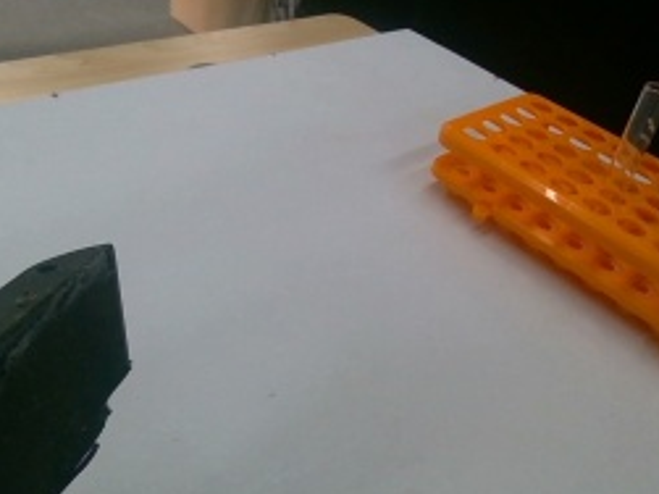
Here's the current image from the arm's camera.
- I need to know which of the orange rack at (576,211) and point (297,156) is farther from the camera.
- That's point (297,156).
- Between point (234,358) and point (242,474), what's closest to the camera?
- Pretty sure it's point (242,474).
- I need to know which of point (250,295) and point (471,216) is farther from the camera.
- That would be point (471,216).
